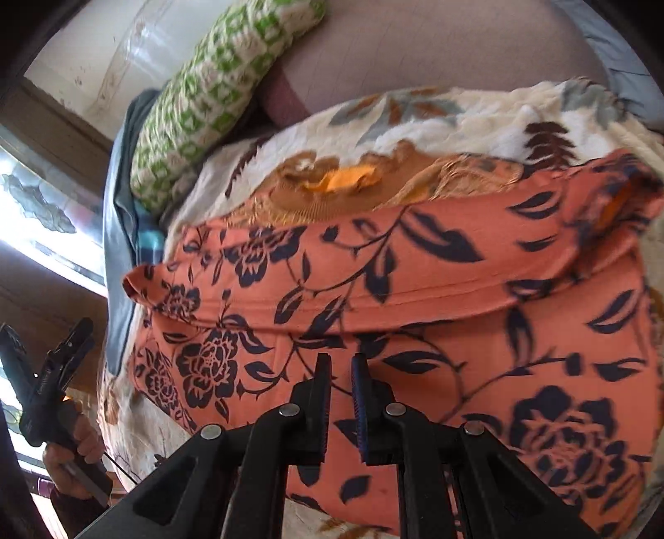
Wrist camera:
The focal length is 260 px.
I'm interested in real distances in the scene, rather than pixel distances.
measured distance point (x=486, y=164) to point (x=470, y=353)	13.5 cm
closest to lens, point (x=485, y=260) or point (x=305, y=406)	Point (x=305, y=406)
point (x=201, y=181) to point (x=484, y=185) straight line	40.8 cm
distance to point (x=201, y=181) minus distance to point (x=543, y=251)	26.2 cm
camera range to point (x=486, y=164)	14.5 cm
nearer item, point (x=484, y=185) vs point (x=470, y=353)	Point (x=470, y=353)
